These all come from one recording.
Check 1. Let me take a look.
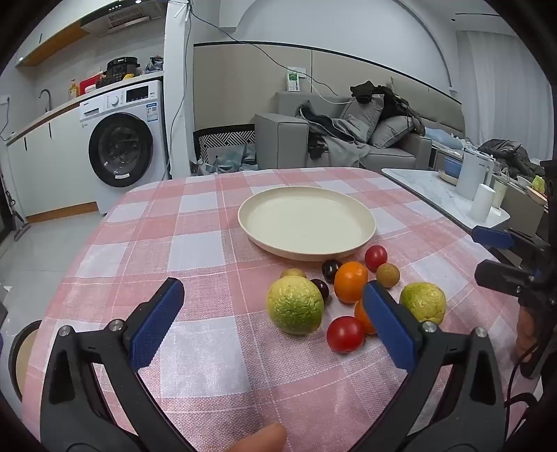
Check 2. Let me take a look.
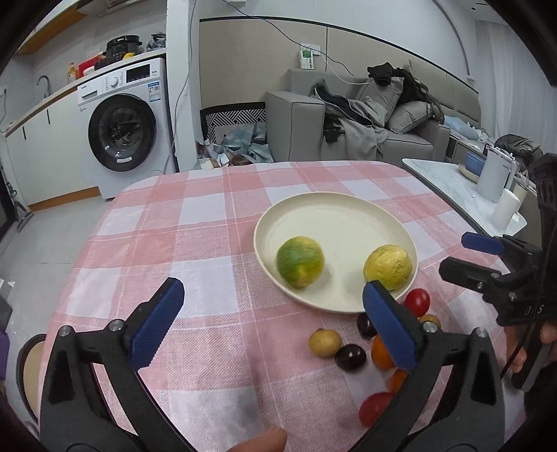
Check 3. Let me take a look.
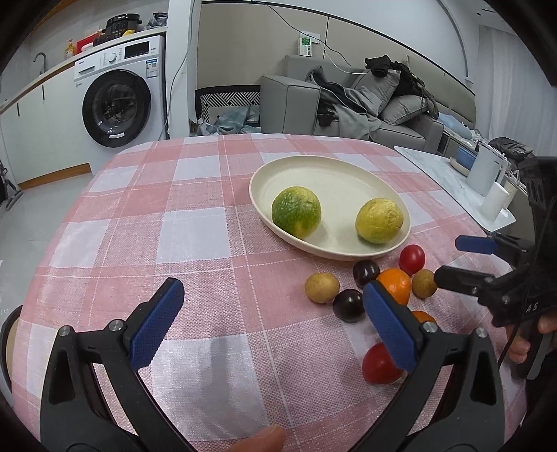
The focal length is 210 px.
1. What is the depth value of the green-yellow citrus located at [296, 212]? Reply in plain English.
I'd say 18.2 cm.
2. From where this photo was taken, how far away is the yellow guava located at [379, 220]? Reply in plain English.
The yellow guava located at [379, 220] sits about 18.6 cm away.
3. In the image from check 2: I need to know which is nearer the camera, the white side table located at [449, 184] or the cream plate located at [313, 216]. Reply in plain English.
The cream plate is in front.
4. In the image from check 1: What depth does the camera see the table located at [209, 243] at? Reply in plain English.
27.8 cm from the camera.
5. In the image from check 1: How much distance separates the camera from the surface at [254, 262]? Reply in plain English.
Roughly 24.9 cm from the viewpoint.
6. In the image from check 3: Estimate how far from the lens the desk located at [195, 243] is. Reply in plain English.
Looks like 19.7 cm.
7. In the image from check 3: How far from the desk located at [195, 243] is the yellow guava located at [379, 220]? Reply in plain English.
Roughly 17.8 cm in a straight line.
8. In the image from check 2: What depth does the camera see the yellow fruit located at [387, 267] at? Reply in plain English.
Estimated at 17.6 cm.
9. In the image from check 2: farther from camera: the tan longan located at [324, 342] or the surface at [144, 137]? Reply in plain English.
It would be the surface at [144, 137].
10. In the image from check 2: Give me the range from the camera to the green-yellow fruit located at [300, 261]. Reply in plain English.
The depth is 18.1 cm.
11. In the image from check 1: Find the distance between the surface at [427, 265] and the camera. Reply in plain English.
It's roughly 23.0 cm from the lens.
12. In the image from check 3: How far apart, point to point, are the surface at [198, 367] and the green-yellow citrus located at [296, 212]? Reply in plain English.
~14.5 cm
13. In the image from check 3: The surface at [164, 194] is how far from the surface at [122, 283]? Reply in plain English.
Estimated: 13.6 cm.
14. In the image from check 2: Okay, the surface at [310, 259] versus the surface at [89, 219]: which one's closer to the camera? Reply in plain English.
Looks like the surface at [310, 259].
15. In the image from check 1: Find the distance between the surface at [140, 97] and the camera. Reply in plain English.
About 92.3 cm from the camera.
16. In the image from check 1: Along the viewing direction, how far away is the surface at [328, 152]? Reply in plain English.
Roughly 118.8 cm from the viewpoint.
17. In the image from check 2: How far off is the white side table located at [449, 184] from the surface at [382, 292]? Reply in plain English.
Around 88.6 cm, point to point.
